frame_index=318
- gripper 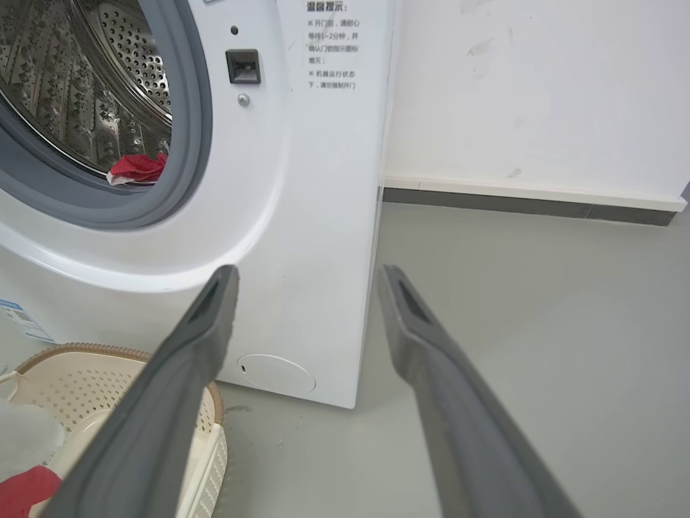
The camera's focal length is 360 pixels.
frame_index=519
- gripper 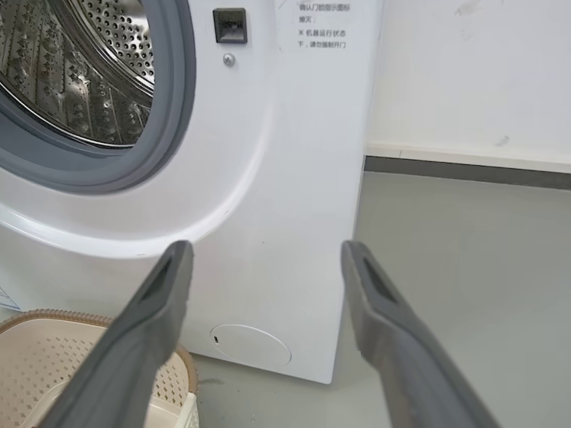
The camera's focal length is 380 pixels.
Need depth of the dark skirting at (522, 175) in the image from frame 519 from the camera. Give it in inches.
34.6
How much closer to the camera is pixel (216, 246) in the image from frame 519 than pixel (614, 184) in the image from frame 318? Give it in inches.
18.3
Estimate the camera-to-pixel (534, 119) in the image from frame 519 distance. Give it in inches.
31.7
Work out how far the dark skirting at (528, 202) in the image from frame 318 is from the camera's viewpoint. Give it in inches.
35.4
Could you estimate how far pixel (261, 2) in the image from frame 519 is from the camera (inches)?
9.5
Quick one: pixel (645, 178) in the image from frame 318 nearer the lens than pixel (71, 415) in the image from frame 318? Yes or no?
No.
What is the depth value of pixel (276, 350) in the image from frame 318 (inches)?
17.4
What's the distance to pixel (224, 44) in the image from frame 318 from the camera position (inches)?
8.9
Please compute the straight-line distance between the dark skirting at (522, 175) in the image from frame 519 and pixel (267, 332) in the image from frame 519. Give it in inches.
28.8
